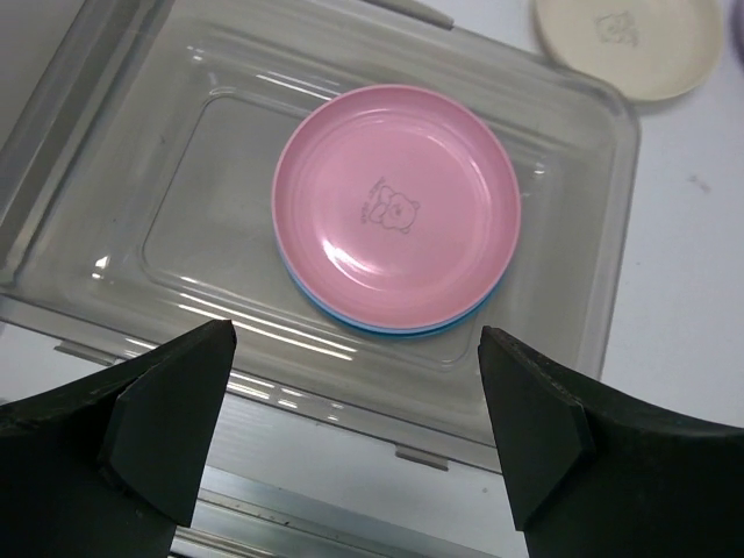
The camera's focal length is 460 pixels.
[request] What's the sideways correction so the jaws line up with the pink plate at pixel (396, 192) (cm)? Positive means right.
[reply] 2.4
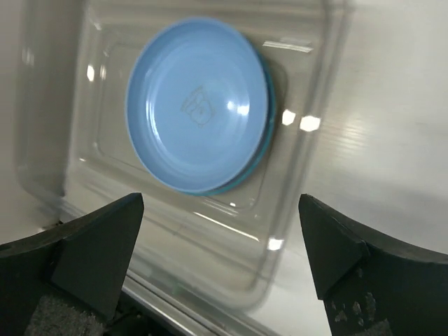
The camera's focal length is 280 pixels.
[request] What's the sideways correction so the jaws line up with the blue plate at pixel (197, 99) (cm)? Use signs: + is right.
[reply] -3.6
